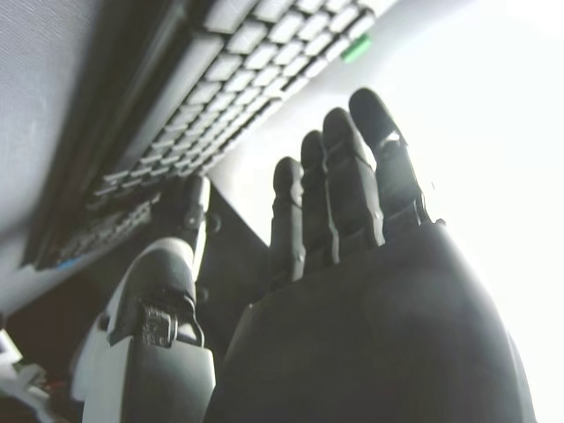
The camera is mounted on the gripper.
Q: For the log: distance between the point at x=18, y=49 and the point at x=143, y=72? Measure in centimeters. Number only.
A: 4.2
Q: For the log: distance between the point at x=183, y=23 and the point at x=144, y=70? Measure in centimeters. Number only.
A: 2.8
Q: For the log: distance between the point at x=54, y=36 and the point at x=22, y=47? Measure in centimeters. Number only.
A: 1.1
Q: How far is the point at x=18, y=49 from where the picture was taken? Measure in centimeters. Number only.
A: 9.4
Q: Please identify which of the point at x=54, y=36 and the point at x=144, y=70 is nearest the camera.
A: point at x=54, y=36
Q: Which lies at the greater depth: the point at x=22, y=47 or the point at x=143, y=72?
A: point at x=143, y=72
